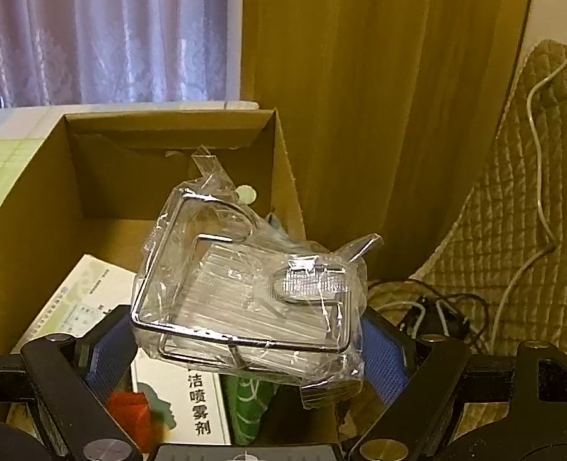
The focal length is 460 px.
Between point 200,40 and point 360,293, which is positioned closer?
point 360,293

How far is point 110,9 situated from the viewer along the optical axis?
1335 mm

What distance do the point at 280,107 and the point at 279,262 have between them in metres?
0.65

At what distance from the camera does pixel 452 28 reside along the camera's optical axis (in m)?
0.69

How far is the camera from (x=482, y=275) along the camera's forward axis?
2.476ft

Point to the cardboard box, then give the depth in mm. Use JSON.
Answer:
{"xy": [26, 206], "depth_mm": 330}

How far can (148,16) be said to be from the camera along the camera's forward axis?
4.465 ft

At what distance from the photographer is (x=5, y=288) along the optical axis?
0.950 ft

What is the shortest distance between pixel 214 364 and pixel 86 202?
15.38 inches

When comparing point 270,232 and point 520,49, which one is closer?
point 270,232

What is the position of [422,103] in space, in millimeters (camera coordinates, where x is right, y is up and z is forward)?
(245, 217, 776)

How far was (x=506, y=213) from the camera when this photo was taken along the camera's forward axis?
0.70m

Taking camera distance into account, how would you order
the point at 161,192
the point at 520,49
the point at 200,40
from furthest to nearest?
1. the point at 200,40
2. the point at 520,49
3. the point at 161,192

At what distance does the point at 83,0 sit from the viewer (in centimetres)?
130.5

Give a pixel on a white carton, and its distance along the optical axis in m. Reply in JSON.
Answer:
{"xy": [198, 399], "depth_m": 0.271}

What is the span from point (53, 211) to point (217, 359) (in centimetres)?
32.3

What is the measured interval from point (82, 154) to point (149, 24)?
3.751 feet

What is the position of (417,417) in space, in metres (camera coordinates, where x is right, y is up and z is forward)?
(0.022, -0.030, 0.069)

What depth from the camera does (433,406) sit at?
0.07 m
